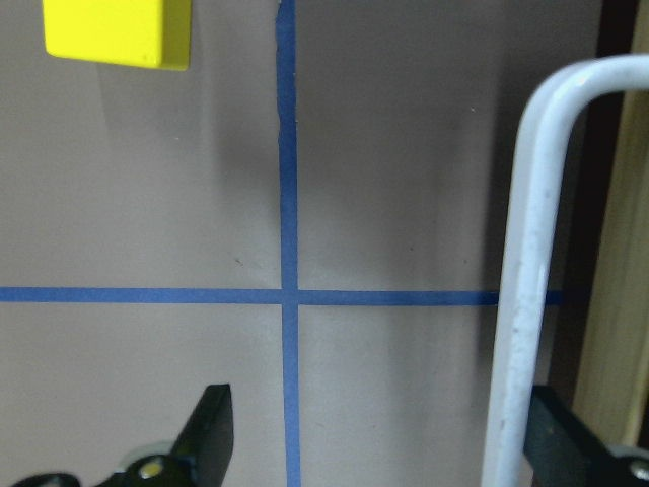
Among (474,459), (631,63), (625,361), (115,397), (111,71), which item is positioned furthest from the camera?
(474,459)

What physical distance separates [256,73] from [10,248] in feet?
0.589

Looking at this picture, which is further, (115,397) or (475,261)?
(115,397)

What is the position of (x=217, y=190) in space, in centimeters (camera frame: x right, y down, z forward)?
(-6.7, -3.0, 27.4)

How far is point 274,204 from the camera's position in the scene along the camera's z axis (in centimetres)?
27.7

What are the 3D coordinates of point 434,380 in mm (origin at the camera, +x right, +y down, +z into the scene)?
(69, 94, 321)

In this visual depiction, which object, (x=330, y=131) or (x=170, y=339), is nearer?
(x=330, y=131)

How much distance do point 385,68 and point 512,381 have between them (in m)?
0.180

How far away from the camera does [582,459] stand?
0.102 m

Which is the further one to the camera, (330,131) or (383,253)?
(383,253)

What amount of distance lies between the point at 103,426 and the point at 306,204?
0.213 m

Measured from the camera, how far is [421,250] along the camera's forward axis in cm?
28.9

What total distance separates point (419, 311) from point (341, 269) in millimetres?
58

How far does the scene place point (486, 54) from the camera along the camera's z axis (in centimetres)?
25.3

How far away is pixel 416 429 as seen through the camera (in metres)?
0.334

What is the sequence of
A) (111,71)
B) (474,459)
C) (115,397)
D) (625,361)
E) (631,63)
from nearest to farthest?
(631,63) → (625,361) → (111,71) → (115,397) → (474,459)

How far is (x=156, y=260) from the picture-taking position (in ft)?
0.942

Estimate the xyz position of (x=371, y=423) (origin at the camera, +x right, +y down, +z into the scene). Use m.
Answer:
(0.027, 0.127, 0.331)

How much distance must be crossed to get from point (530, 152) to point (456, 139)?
14.3 centimetres

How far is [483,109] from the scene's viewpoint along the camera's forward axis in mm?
262

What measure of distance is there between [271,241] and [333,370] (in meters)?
0.099

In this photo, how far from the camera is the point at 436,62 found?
25.3 centimetres

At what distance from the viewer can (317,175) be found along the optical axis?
272 millimetres
